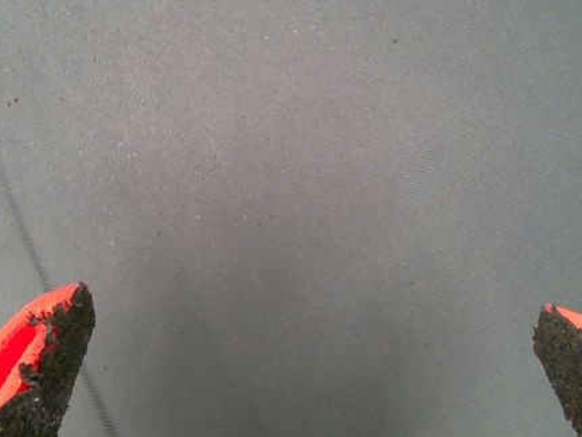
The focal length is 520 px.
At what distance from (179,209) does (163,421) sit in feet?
0.241

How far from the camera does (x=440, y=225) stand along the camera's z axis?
0.650 ft

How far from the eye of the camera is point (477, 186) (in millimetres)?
200

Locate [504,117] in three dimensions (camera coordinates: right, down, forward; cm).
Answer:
(8.2, -3.9, 20.1)

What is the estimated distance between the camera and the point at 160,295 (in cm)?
17.9

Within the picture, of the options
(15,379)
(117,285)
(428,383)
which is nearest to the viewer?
(15,379)

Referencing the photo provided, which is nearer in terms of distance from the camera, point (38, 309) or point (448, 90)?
point (38, 309)

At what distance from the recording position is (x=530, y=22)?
201 millimetres

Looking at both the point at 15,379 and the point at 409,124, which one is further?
the point at 409,124

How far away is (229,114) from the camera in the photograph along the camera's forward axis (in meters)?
0.181

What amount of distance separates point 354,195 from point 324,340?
5.3 cm

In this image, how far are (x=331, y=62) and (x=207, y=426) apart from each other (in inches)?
5.35

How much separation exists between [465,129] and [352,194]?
5.1 cm

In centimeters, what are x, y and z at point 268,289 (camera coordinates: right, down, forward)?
(-0.8, 2.5, 18.6)

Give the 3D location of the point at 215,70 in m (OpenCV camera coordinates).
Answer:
(-0.026, -0.052, 0.179)

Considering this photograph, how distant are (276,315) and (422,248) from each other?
60 mm

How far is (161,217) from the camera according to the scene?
0.583 feet

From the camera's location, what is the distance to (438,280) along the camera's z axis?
199mm

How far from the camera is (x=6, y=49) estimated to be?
0.165 m

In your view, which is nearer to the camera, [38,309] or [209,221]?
[38,309]

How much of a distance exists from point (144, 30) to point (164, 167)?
47mm

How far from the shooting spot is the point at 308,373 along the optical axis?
191mm

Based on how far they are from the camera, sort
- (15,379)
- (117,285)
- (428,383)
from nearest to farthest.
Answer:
(15,379)
(117,285)
(428,383)
